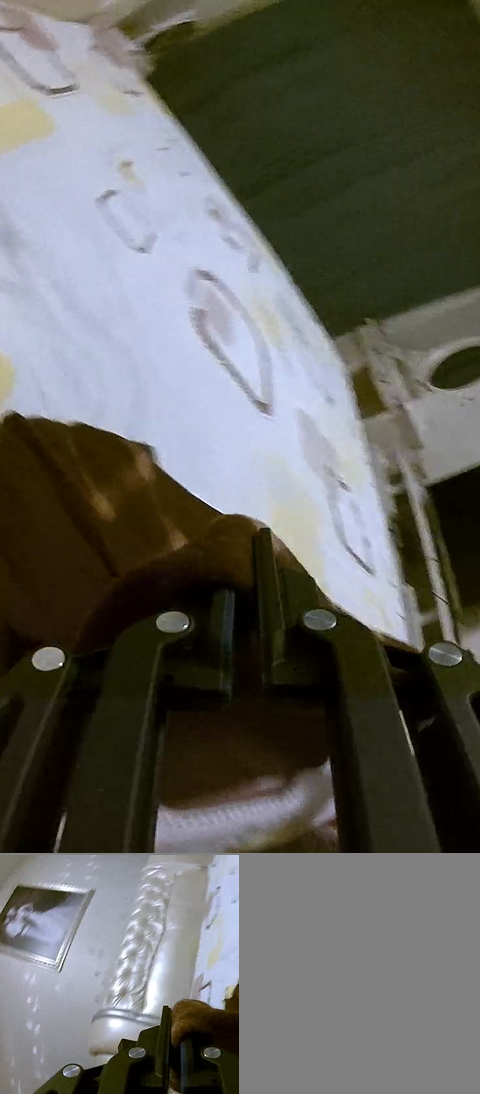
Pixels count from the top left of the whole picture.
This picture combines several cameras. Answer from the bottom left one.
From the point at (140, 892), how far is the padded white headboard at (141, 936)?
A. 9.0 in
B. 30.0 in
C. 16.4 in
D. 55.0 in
C
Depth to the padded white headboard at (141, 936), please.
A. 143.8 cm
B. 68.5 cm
A
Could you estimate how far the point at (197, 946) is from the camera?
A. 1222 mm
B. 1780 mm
A
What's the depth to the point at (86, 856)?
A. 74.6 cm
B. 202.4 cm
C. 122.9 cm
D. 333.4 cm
B
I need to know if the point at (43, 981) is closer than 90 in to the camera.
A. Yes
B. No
A
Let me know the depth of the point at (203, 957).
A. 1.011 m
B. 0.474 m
A
